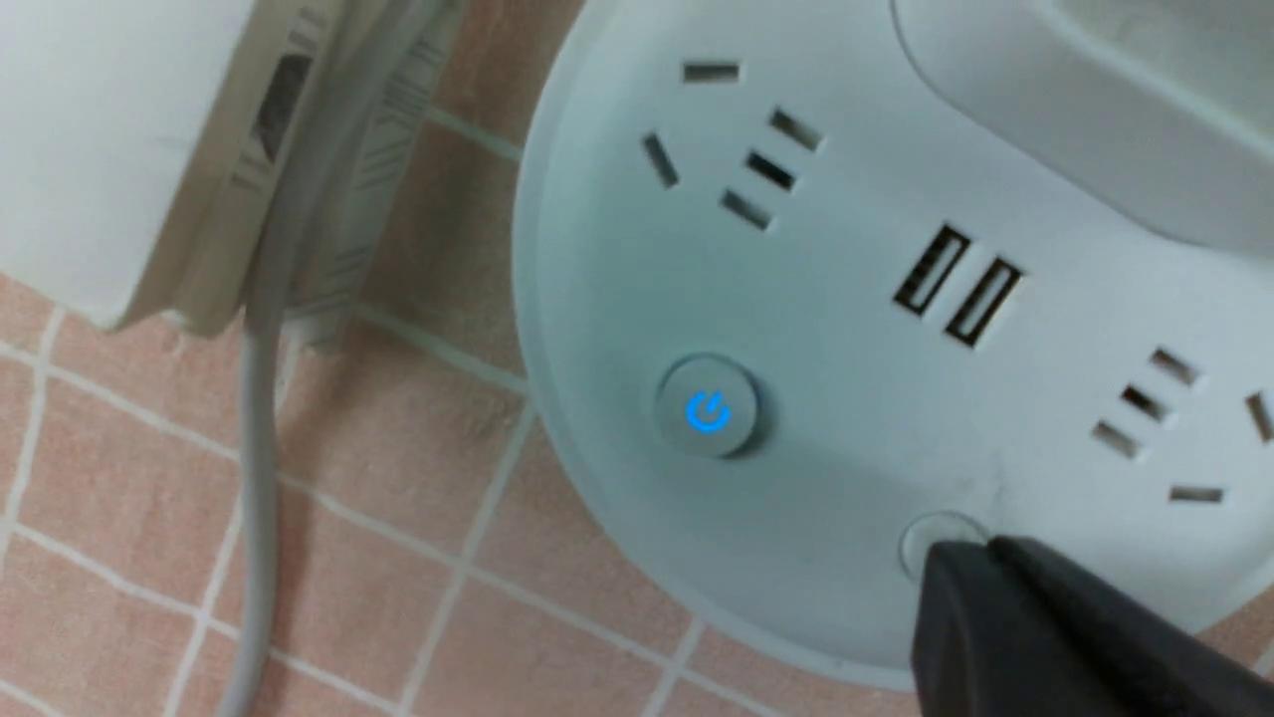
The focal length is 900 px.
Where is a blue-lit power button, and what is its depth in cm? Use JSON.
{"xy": [705, 409], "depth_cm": 13.6}
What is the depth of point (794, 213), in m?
0.129
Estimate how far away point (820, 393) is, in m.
0.135
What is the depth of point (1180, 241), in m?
0.124
